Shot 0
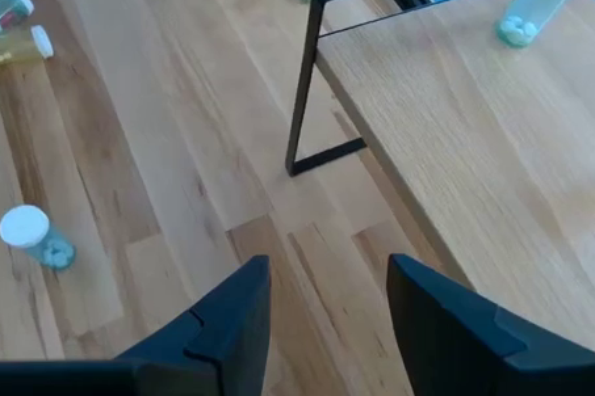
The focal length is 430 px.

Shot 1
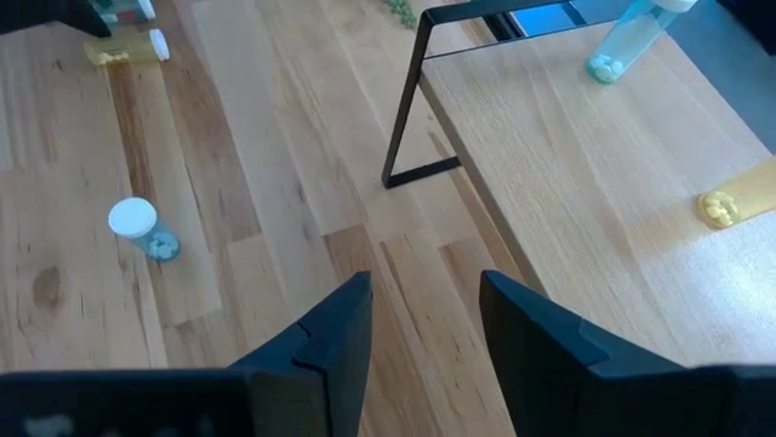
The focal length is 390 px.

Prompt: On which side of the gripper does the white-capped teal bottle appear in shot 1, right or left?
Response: Left

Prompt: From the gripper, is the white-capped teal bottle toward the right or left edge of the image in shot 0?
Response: Right

